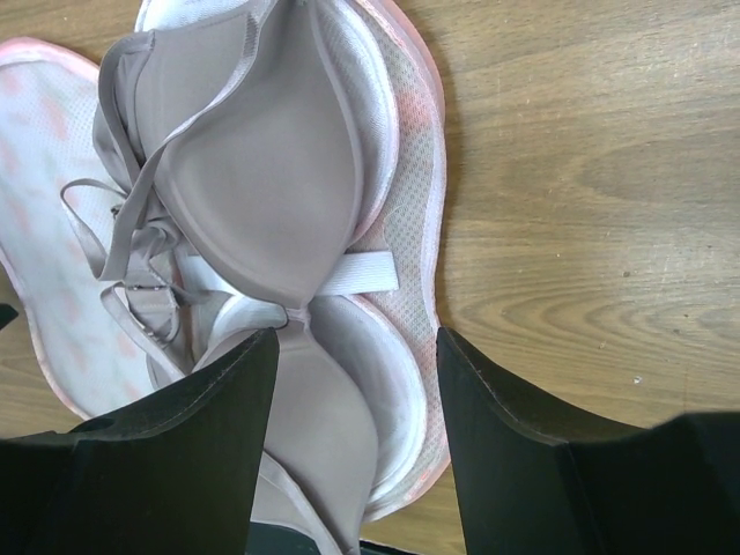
- Check the distance from my fingertips to the bra seen at (267, 174). I need it in m. Round it. Leave out the unit.
= 0.11
